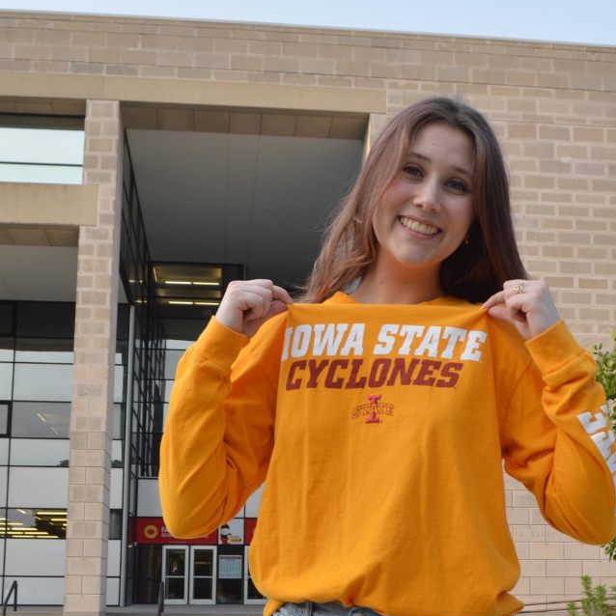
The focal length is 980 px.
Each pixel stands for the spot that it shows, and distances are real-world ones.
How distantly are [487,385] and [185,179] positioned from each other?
24484 mm

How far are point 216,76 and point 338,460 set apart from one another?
2172 centimetres

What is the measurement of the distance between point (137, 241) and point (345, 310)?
25.8m

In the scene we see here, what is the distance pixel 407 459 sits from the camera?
1.64 metres

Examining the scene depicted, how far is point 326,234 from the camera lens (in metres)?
2.22

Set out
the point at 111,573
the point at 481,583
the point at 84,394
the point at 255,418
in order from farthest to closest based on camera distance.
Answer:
the point at 111,573 > the point at 84,394 > the point at 255,418 > the point at 481,583

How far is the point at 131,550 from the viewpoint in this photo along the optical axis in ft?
92.5

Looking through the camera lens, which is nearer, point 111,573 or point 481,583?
point 481,583

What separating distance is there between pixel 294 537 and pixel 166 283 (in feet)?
100

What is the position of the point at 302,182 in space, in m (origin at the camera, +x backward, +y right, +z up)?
(-25.70, -0.15, 3.26)

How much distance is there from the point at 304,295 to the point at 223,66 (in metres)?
21.4

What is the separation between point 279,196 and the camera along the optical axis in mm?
26636

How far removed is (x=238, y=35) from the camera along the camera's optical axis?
74.9 ft

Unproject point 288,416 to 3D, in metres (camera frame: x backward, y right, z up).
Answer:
(-1.78, -0.04, -0.20)

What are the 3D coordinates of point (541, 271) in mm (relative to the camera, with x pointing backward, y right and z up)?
(-22178, 5131, 780)

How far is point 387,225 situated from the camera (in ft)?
6.39

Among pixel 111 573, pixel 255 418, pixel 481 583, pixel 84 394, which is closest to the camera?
pixel 481 583

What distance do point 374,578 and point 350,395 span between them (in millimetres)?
340

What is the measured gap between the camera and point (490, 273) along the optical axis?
6.71 ft

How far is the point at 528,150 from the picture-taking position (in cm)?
2299

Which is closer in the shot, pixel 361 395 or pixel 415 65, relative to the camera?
pixel 361 395

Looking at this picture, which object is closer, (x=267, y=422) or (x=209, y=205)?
(x=267, y=422)

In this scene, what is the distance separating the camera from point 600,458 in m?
1.69
